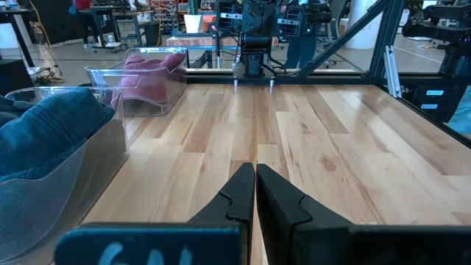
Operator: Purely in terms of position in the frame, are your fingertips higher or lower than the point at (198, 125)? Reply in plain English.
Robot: The fingertips are lower in the frame.
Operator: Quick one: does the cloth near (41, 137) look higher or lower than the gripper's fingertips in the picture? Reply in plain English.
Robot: The cloth near (41, 137) is higher in the picture.
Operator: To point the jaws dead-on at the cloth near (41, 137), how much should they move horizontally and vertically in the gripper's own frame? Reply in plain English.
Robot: Move the gripper 207 mm to the left and 28 mm down.
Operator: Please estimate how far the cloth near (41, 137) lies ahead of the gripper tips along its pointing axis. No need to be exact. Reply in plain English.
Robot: Around 125 mm to go.
